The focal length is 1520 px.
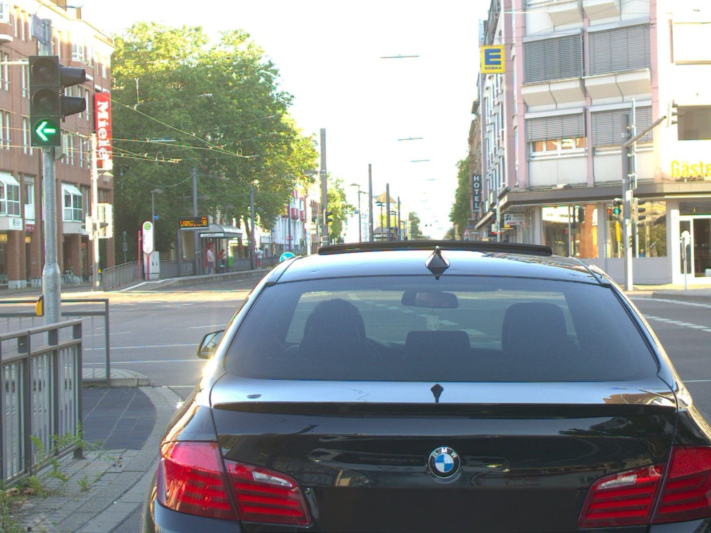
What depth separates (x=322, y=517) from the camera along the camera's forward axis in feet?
12.8

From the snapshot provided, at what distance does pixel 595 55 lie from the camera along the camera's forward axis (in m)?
58.5

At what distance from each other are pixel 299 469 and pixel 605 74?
5518 centimetres

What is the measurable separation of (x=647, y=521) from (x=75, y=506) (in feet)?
17.2

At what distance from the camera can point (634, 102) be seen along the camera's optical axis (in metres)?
57.1

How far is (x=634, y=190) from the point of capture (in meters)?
56.9

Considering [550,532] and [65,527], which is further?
[65,527]

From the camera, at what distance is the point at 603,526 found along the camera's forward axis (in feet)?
12.5

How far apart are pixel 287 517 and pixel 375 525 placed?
244 millimetres

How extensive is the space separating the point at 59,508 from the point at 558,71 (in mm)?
57778

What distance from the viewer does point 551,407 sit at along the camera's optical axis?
3926 millimetres

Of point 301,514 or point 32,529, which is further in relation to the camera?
point 32,529

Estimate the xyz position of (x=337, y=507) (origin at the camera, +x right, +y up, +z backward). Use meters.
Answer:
(-0.05, -0.61, -3.86)

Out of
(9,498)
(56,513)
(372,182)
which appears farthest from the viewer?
(372,182)

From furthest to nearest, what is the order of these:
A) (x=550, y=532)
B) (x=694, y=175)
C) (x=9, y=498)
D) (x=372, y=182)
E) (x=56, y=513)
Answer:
(x=372, y=182) > (x=694, y=175) > (x=56, y=513) > (x=9, y=498) > (x=550, y=532)

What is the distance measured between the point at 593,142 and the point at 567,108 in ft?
17.7

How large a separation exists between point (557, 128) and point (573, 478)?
5686 centimetres

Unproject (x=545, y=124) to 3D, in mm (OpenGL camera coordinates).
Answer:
(7553, 5617, -60406)

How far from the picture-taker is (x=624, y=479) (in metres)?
3.88

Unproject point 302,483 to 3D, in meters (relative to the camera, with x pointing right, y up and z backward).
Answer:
(-0.13, -0.54, -3.78)

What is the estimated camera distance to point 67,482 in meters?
9.07

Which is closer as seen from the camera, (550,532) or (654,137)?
(550,532)

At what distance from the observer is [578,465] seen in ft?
12.5
